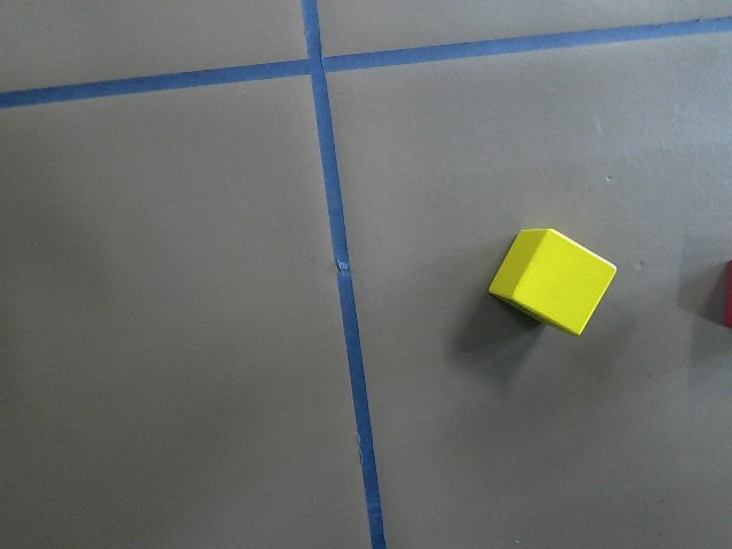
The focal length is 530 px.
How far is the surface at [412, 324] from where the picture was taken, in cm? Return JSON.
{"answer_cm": 36.1}
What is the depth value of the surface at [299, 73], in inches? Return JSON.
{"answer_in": 13.7}
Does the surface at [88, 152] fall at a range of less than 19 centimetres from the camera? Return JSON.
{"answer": false}
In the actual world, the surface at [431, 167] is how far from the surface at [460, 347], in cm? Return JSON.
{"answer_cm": 12.3}
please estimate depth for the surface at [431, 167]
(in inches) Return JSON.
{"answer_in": 14.0}
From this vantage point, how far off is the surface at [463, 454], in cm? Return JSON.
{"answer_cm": 36.9}
